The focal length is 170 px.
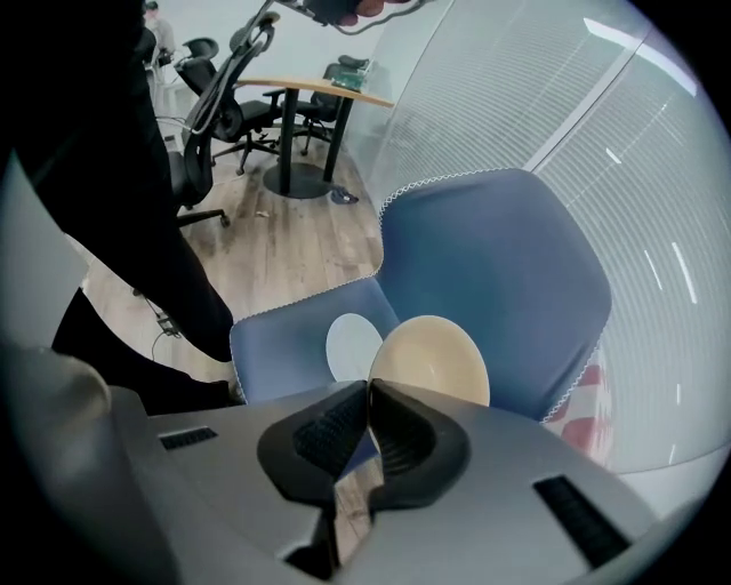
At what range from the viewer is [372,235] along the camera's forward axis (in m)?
1.205

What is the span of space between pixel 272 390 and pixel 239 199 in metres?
1.285

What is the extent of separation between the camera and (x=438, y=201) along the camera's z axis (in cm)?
25.1

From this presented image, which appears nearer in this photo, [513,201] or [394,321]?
[513,201]

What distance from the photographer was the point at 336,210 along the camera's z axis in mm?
1193

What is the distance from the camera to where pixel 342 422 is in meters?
0.078

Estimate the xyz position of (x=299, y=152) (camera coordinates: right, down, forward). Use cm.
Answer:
(-70.4, -144.2, 138.3)

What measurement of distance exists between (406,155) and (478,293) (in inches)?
44.26

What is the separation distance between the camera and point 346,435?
0.083 metres

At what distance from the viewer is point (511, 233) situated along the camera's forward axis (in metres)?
0.206

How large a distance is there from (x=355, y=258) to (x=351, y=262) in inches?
1.70

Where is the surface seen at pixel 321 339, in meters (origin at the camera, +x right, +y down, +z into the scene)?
(-0.105, 0.096, 0.363)

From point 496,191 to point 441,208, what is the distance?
0.298 ft

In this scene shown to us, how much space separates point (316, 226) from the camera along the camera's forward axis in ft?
3.503

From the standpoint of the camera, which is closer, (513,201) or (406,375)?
(406,375)

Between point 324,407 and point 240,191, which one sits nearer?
point 324,407

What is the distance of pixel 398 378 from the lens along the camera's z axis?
5.39 inches

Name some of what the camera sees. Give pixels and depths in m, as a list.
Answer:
- white plate [348,344]: 0.369 m
- bowl [432,360]: 0.147 m
